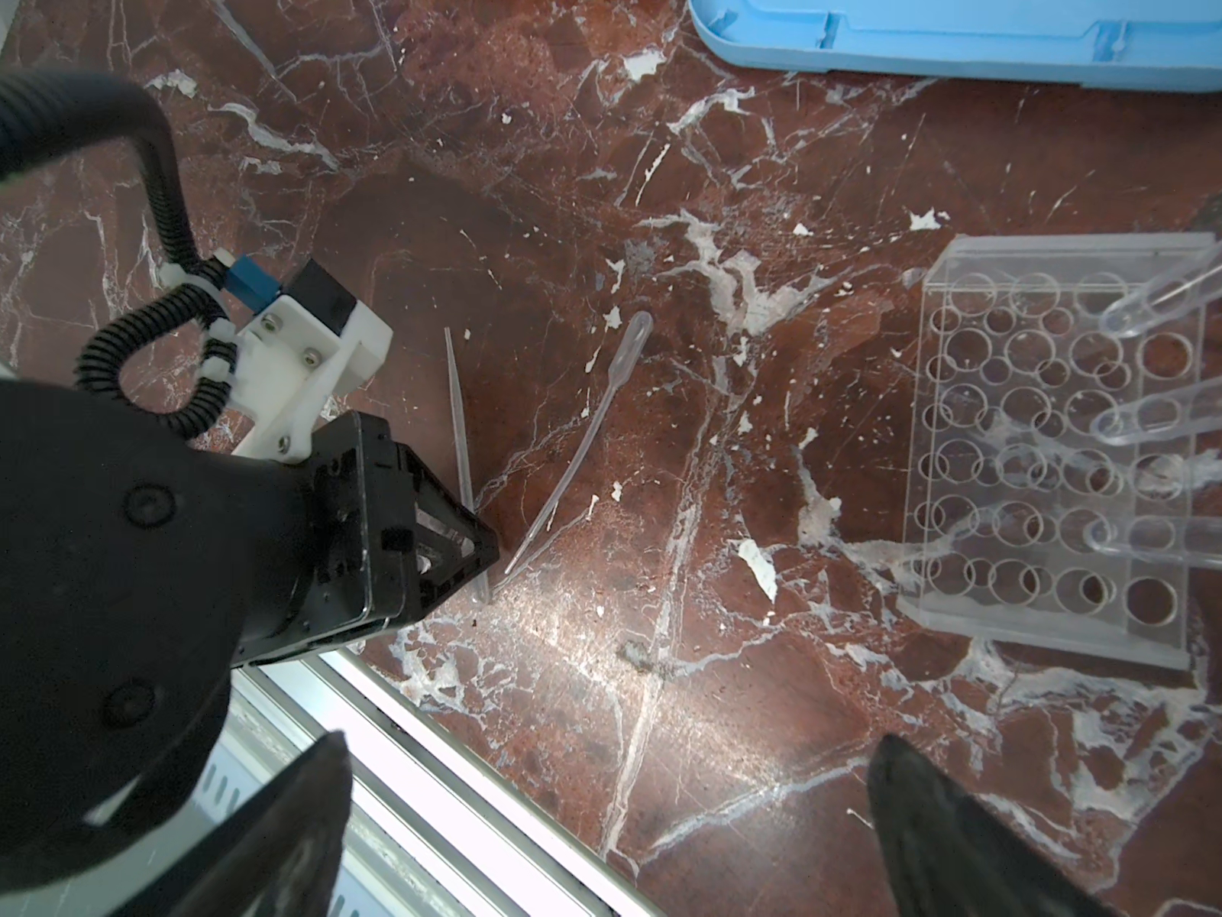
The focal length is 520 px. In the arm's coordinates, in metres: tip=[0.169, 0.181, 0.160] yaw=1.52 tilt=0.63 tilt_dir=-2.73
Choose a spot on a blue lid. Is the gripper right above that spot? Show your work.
Blue lid: at (1189, 46)
Where the gripper would land: (698, 608)
Offset right in the image ≈ 0.190 m
Offset up in the image ≈ 0.207 m
Image right, in the arm's axes = (cos(yaw), sin(yaw)) = (cos(1.52), sin(1.52)) = (0.051, 0.999)
Image up, in the arm's axes = (-sin(yaw), cos(yaw)) = (-0.999, 0.051)
Move = offset right · image right + offset up · image up = 0.190 · (0.051, 0.999) + 0.207 · (-0.999, 0.051) = (-0.197, 0.200) m
New position = tip + move = (0.169, 0.181) + (-0.197, 0.200) = (-0.028, 0.381) m
Distance to move = √((-0.197)² + 0.200²) = 0.281 m
Lined up (within 0.02 m)? 0.281 ≥ 0.02, so no
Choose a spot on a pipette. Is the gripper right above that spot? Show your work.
Pipette: at (639, 326)
Where the gripper would land: (698, 608)
Offset right in the image ≈ -0.025 m
Offset up in the image ≈ 0.127 m
Image right, in the arm's axes = (cos(yaw), sin(yaw)) = (cos(1.52), sin(1.52)) = (0.051, 0.999)
Image up, in the arm's axes = (-sin(yaw), cos(yaw)) = (-0.999, 0.051)
Move = offset right · image right + offset up · image up = -0.025 · (0.051, 0.999) + 0.127 · (-0.999, 0.051) = (-0.128, -0.018) m
New position = tip + move = (0.169, 0.181) + (-0.128, -0.018) = (0.041, 0.163) m
Distance to move = √((-0.128)² + (-0.018)²) = 0.129 m
Lined up (within 0.02 m)? 0.129 ≥ 0.02, so no
